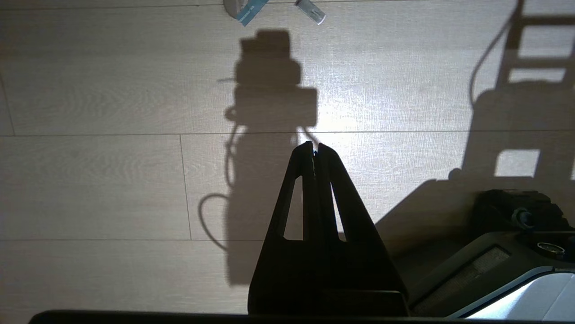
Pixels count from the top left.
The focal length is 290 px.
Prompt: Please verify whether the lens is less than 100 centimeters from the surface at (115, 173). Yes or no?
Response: yes

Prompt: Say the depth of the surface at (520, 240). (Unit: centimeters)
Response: 32.3 centimeters

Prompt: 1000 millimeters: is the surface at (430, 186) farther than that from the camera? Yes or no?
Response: no

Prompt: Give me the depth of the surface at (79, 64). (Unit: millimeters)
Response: 472 millimeters

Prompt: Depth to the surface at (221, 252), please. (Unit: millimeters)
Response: 547 millimeters

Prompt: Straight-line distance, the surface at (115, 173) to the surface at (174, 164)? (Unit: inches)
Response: 4.3 inches

